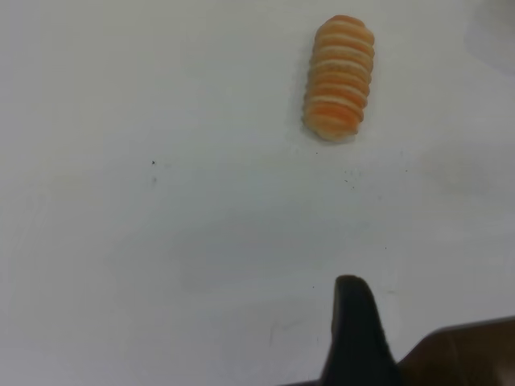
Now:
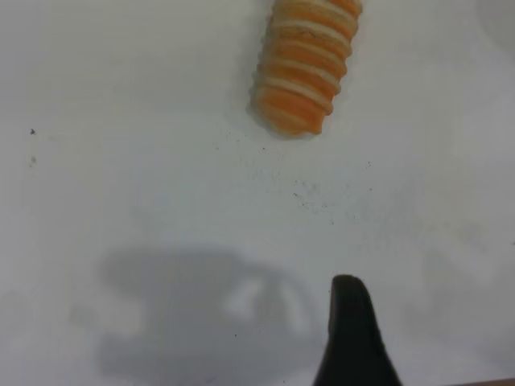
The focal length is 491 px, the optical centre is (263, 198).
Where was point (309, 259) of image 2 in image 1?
[364, 225]
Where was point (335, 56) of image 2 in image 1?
[359, 79]
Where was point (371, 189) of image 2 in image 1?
[405, 174]
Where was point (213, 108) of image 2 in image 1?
[279, 136]
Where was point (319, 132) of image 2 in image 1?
[356, 132]
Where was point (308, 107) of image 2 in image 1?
[343, 111]
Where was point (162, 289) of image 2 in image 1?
[256, 254]
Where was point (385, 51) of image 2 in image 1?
[399, 85]
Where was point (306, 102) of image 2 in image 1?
[342, 108]
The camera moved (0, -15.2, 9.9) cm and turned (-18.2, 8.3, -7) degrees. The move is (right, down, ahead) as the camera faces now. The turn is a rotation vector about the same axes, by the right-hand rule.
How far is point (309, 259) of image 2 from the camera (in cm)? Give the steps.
In image 1: (364, 225)
Lens distortion: small
Corrected for the turn = (364, 225) rotated by (18.2, -8.3, 7) degrees = (299, 75)
Disparity in y = 75 - 259 = -184 px
Pixels from centre = 75 - 198 = -123 px
Depth = (focal length · move down - pixels from centre · move ahead) / disparity = (491 · (-15.2) - (-123) · 9.9) / (-184) = (-7463.2 - (-1217.7)) / (-184) = -6245.5 / (-184) = 33.9 cm
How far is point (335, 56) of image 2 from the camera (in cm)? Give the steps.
In image 1: (359, 79)
Lens distortion: small
Corrected for the turn = (359, 79) rotated by (18.2, -8.3, 7) degrees = (320, -91)
Disparity in y = -91 - 56 = -147 px
Pixels from centre = -91 - 198 = -289 px
Depth = (focal length · move down - pixels from centre · move ahead) / disparity = (491 · (-15.2) - (-289) · 9.9) / (-147) = (-7463.2 - (-2861.1)) / (-147) = -4602.1 / (-147) = 31.3 cm
